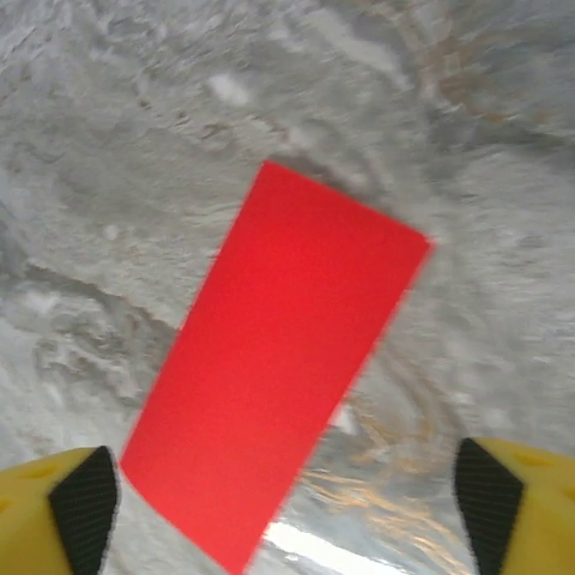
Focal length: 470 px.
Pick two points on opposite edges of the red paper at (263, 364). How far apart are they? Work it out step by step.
Actual span ≈ 19.6 cm
Edge pixels: (178, 528), (350, 199)
Span in the image = √((350 − 178)² + (528 − 199)²) = 371 px
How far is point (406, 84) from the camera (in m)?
0.207
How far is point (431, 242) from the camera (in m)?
0.197
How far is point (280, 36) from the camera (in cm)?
24.2
